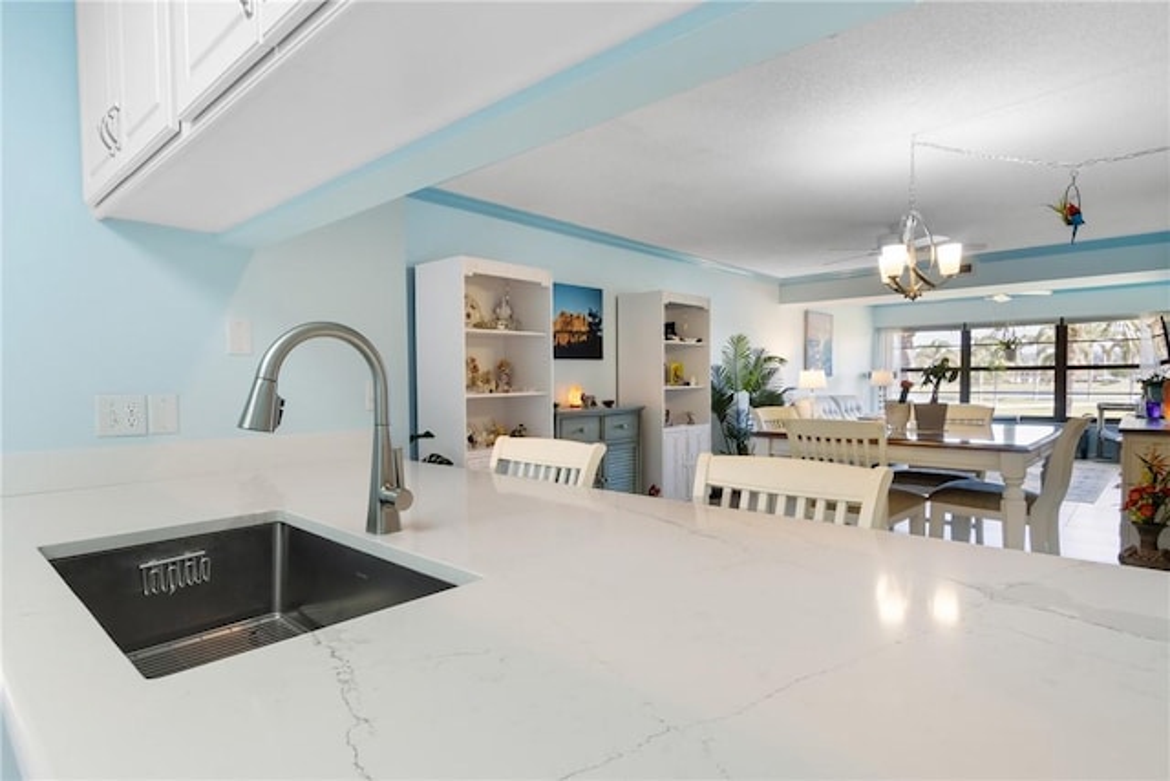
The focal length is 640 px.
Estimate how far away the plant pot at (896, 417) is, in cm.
380.7
